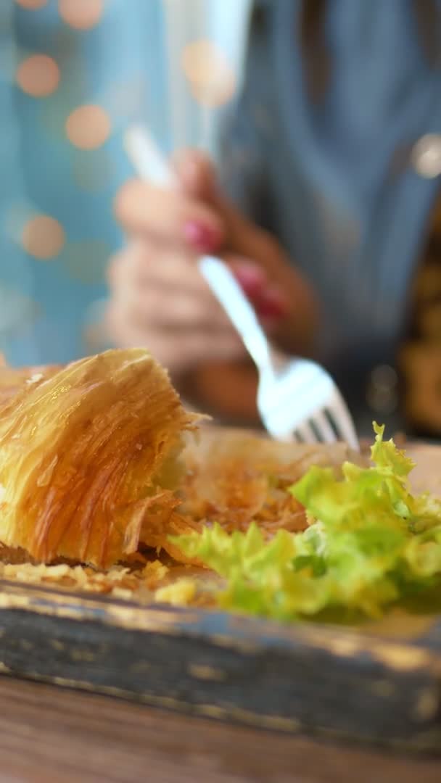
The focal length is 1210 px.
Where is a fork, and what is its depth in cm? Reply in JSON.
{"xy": [278, 374], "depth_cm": 48.4}
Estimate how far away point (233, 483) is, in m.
0.434
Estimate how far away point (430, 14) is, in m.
0.715
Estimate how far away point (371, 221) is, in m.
0.703
